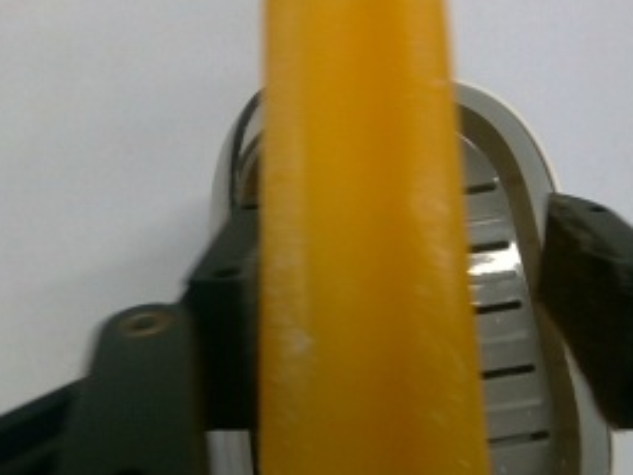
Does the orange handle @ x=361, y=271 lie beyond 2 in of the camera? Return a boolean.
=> true
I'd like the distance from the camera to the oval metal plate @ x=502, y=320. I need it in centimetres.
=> about 13.1 cm
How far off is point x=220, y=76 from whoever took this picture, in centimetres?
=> about 19.3 cm
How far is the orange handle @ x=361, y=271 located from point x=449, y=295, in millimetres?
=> about 17 mm
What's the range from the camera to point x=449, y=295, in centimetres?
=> about 7.6 cm
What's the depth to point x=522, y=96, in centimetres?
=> about 19.8 cm
